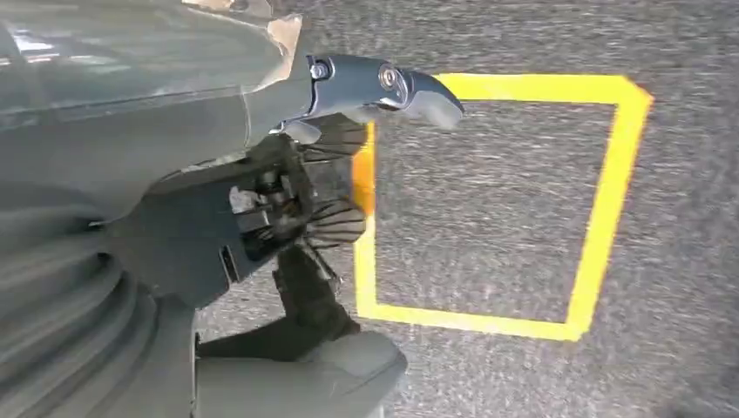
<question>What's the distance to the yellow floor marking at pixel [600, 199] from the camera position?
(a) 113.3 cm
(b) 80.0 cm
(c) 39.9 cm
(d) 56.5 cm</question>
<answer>b</answer>
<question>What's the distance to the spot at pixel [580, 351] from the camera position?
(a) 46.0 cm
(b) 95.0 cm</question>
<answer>b</answer>
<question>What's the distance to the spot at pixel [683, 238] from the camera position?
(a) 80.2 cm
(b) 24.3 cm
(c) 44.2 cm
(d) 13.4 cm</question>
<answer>a</answer>
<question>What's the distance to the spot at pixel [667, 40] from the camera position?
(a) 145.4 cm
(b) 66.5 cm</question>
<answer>b</answer>
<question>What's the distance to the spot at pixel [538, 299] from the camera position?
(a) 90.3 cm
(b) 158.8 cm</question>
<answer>a</answer>
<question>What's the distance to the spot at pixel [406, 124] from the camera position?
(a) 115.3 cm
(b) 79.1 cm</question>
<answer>b</answer>
